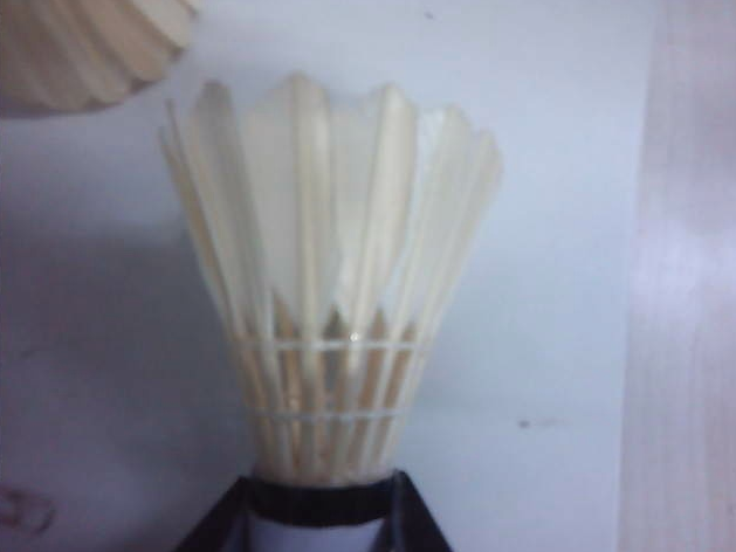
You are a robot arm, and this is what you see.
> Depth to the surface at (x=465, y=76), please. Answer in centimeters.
15 cm.
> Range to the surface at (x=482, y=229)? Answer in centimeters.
14 cm.
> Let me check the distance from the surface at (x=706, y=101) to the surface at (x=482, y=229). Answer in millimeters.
139 mm.
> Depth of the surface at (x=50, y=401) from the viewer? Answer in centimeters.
13 cm.
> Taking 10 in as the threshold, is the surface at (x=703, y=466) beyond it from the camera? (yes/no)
No.
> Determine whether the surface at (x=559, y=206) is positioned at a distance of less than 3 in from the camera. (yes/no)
No.
